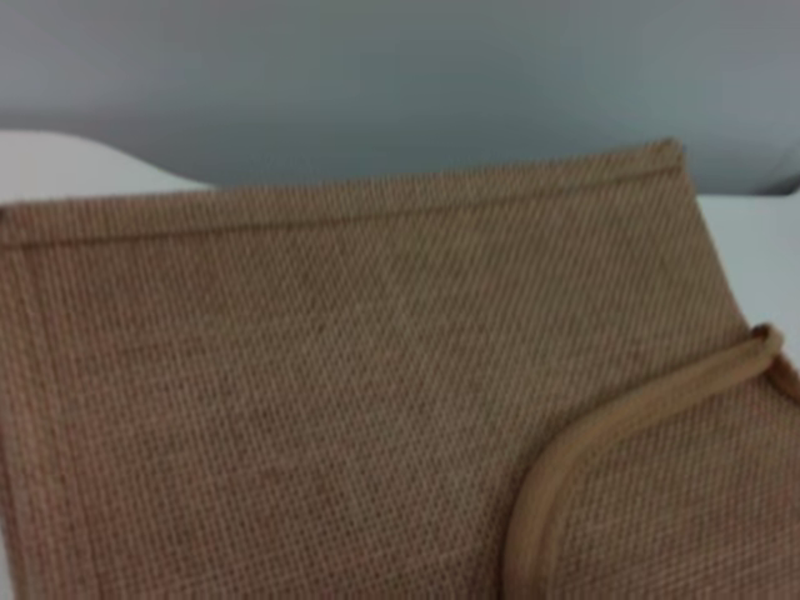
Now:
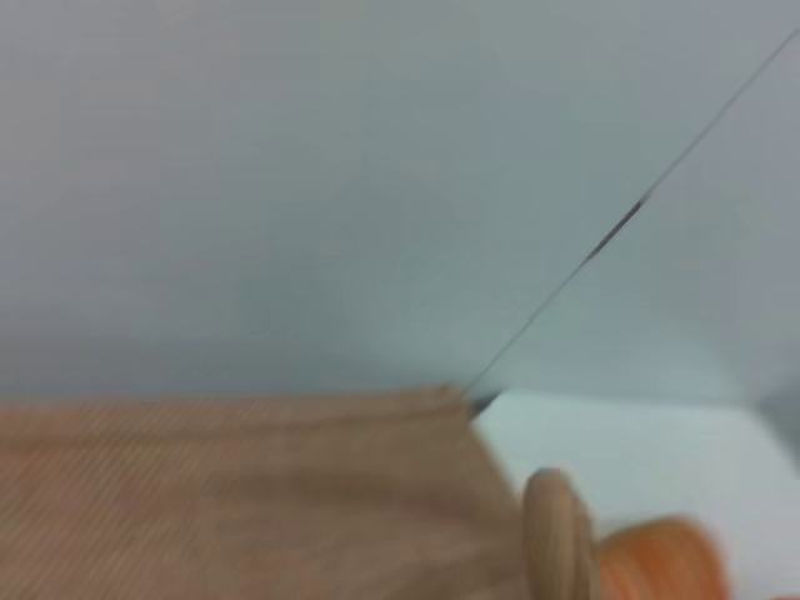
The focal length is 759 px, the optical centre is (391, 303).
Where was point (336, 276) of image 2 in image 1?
[614, 45]
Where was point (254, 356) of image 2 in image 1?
[517, 147]
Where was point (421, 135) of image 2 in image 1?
out of view
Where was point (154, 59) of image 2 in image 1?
out of view
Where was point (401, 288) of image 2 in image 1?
[690, 54]
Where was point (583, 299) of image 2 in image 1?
out of view
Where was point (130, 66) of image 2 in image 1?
out of view
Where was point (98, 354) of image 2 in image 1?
[365, 150]
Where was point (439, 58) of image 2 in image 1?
out of view
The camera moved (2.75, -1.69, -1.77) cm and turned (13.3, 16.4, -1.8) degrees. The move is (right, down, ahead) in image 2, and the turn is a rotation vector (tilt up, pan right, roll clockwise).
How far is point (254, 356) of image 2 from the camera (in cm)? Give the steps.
Same point in image 1: (517, 147)
Lens distortion: small
Corrected for the turn = (517, 147) rotated by (-13.3, -16.4, 1.8) degrees = (299, 327)
Disparity in x = 299 - 254 = 45 px
Pixels from centre = 299 - 391 = -92 px
Depth = (focal length * move right - pixels from centre * move ahead) / disparity = (759 * 2.75 - (-92) * (-1.77)) / 45 = (2087.25 - 162.84) / 45 = 1924.41 / 45 = 42.8 cm
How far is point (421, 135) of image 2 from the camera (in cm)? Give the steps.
Same point in image 1: out of view, so can't triangulate
Estimated depth: about 35.6 cm
